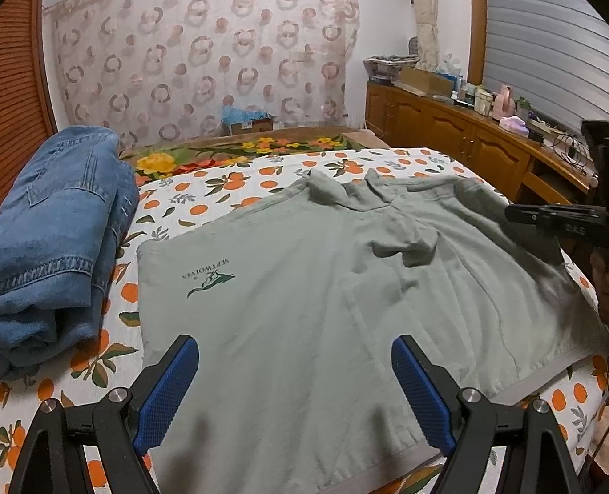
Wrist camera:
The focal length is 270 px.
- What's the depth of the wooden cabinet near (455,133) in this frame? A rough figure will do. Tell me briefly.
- 1.31 metres.
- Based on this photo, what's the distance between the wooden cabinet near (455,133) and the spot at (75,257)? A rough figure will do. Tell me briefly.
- It's about 1.70 metres.
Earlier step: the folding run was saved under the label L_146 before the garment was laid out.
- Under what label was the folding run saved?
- The folding run was saved under the label L_146.
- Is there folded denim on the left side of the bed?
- Yes, there is.
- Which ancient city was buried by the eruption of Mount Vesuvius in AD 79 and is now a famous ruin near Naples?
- Pompeii was buried by that eruption.
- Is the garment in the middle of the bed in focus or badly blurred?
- It is reasonably in focus, with its folds and seams clear to see.
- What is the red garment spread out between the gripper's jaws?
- The garment spread out there is not red; it is a greyish green.
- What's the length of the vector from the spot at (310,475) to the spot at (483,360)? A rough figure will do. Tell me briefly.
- It comes to 0.13 metres.
